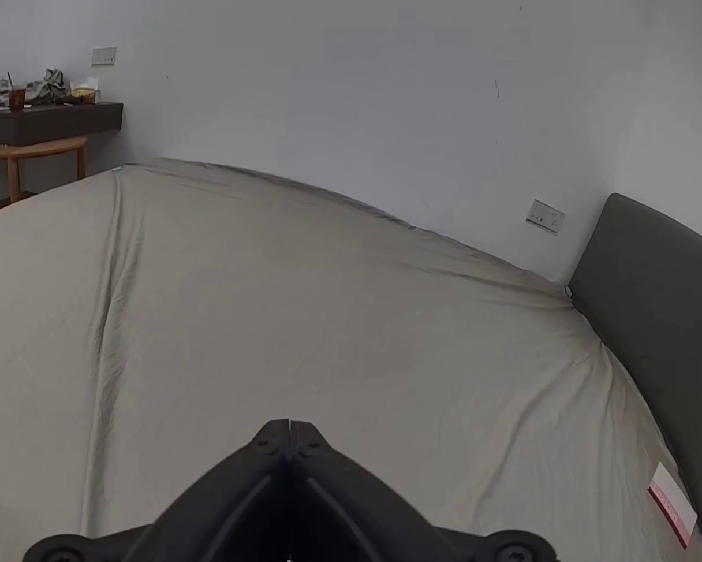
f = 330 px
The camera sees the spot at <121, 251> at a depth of 56.6cm.
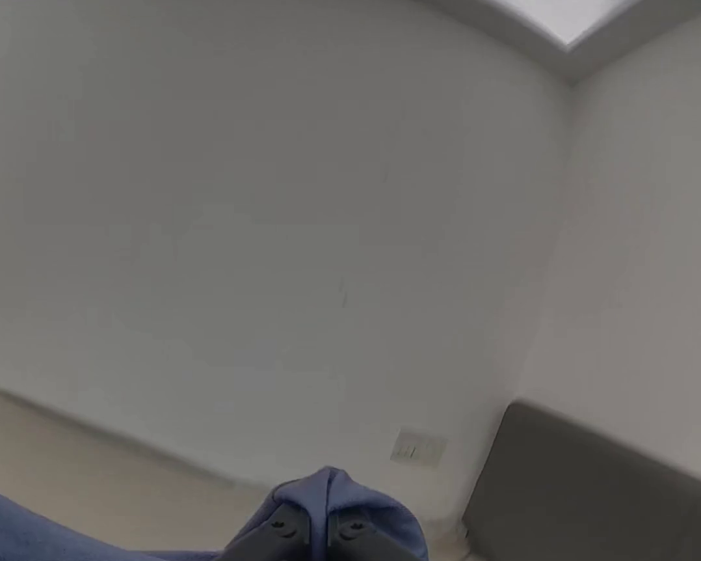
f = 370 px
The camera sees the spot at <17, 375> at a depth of 85.8cm.
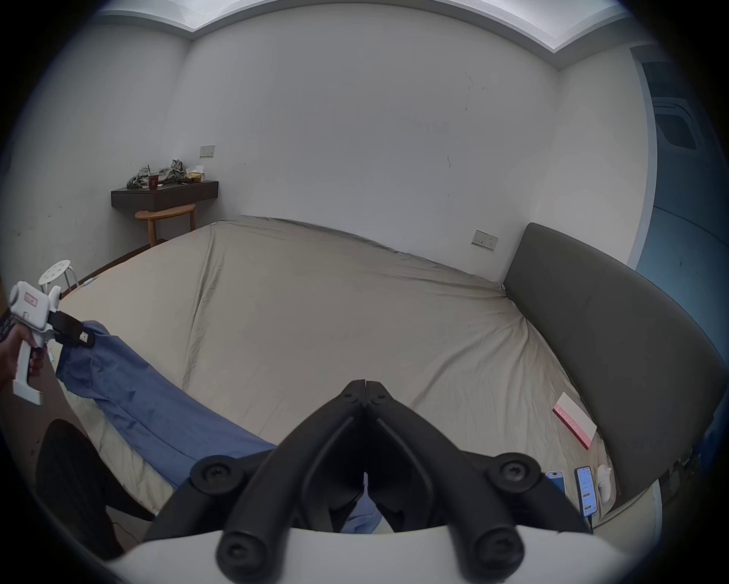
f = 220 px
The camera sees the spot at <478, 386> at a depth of 50.5cm.
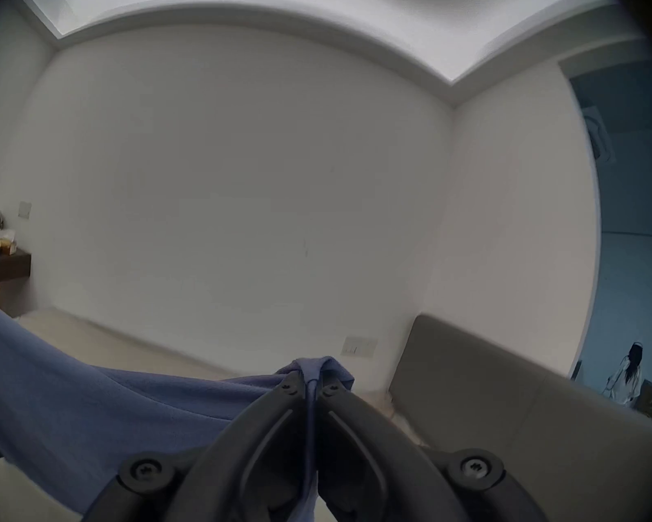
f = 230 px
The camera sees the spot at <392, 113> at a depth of 110.8cm.
